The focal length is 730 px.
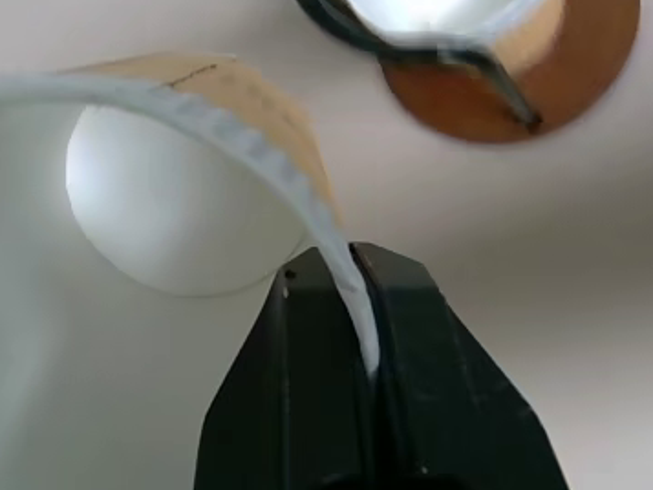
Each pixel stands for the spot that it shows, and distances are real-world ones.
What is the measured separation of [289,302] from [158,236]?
0.272ft

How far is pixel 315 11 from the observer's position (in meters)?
0.22

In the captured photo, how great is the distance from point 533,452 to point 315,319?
2.3 cm

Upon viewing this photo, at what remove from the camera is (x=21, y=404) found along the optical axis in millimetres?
112

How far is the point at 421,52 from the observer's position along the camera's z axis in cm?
21.4

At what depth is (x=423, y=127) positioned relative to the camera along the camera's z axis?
1.051 ft

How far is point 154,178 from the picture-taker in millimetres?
145

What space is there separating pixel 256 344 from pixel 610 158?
261mm

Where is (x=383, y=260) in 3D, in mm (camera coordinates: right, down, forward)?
(6, 2, 81)

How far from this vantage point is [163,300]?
6.03 inches

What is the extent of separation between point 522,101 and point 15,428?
0.739 ft

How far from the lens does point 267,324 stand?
2.84 inches

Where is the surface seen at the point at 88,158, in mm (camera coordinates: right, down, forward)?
(-49, -18, 144)

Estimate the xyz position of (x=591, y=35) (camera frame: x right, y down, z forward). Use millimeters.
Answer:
(103, -82, 286)

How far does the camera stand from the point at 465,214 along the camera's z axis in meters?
0.32

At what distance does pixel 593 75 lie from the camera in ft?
0.94
